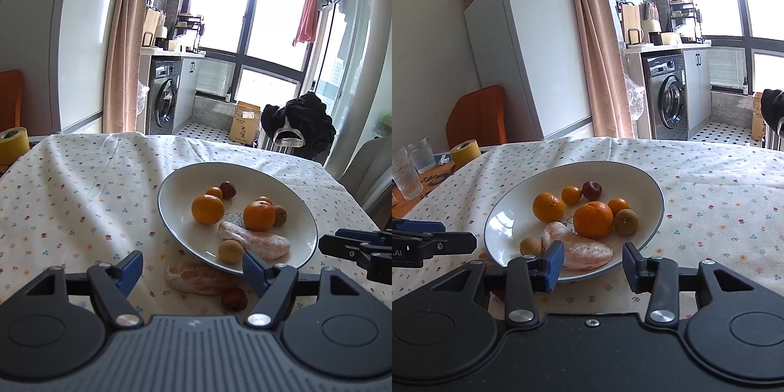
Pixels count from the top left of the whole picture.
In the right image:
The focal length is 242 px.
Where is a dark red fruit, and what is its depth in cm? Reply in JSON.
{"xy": [592, 189], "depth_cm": 31.1}
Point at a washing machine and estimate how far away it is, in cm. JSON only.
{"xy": [669, 97], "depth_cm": 169.5}
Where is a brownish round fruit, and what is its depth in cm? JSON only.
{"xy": [626, 222], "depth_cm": 24.8}
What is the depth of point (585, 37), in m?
1.035
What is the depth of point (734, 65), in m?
2.036
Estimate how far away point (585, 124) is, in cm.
122.9
